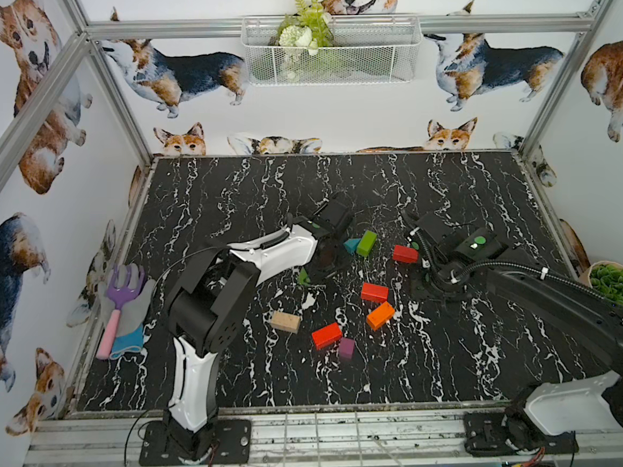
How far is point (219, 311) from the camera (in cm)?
51.2
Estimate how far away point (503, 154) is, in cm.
124.7
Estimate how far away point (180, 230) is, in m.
1.073
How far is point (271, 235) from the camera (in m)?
0.648
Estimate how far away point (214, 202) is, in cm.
113.0
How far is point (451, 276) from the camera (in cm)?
58.0
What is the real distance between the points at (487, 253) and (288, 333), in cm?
50.0
